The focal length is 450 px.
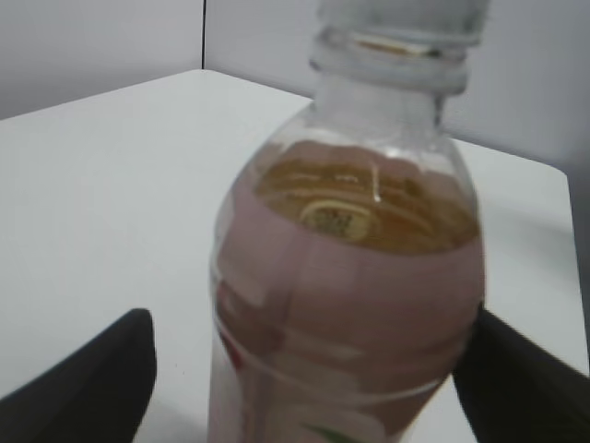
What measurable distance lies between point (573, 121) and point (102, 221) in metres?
0.56

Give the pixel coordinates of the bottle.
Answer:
[350,305]

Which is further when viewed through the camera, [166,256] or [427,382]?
[166,256]

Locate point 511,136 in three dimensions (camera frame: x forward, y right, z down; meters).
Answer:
(0.614, 0.290, -0.094)

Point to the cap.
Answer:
[401,14]

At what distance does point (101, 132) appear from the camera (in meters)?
0.50

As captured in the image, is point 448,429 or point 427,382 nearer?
point 427,382

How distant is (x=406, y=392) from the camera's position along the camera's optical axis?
8.9cm

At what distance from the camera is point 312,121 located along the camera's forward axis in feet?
2.00

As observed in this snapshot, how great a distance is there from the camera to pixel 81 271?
0.31 meters

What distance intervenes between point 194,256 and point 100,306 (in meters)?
0.08

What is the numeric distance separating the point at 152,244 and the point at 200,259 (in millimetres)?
40

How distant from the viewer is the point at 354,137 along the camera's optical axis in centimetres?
57.5

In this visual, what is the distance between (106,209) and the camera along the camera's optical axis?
374 mm

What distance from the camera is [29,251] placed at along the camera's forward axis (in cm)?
31.6

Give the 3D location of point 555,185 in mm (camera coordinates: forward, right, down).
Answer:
(538, 306, -24)

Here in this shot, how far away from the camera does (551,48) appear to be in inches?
21.86

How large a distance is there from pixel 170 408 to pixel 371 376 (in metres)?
0.18

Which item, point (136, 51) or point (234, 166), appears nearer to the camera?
point (234, 166)
